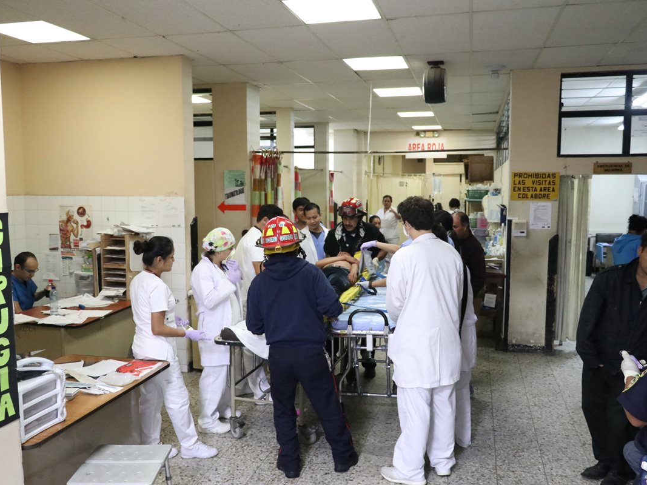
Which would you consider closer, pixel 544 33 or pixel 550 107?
pixel 544 33

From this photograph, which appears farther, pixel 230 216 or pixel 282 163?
pixel 282 163

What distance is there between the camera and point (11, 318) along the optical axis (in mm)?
2127

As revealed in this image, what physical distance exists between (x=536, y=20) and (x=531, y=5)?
356 millimetres

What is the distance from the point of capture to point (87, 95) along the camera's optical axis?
5333mm

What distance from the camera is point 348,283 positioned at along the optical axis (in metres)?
4.31

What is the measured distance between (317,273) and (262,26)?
2196 millimetres

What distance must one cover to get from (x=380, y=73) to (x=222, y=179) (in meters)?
2.28

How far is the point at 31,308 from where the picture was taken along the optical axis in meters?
4.72

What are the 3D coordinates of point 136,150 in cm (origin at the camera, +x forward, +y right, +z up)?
(523, -185, 91)

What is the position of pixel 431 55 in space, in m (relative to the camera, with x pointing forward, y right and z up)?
(5.05, 1.05, 1.81)

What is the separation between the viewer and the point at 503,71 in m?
5.60

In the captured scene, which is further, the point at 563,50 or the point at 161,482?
the point at 563,50

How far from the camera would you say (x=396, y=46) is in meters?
4.74

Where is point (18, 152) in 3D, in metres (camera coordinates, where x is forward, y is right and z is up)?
(5.50, -3.17, 0.94)

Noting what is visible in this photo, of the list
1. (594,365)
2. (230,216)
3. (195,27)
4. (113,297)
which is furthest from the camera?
(230,216)

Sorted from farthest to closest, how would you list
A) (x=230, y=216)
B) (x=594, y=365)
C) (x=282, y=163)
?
(x=282, y=163)
(x=230, y=216)
(x=594, y=365)

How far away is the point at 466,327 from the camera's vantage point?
3.50m

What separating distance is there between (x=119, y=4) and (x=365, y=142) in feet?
28.2

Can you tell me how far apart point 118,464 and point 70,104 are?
162 inches

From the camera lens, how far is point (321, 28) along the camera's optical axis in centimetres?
422

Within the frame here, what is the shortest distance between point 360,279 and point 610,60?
10.8 ft

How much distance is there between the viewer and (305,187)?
10.1 metres
